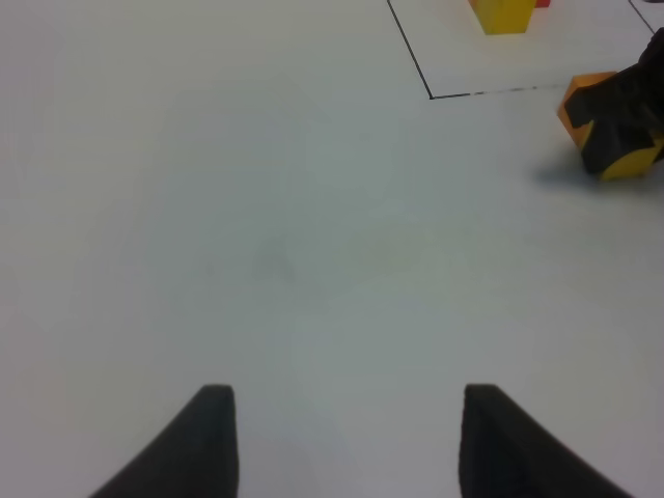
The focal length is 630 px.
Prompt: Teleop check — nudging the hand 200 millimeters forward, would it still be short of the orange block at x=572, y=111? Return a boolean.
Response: True

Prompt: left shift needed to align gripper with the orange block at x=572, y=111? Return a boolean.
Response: False

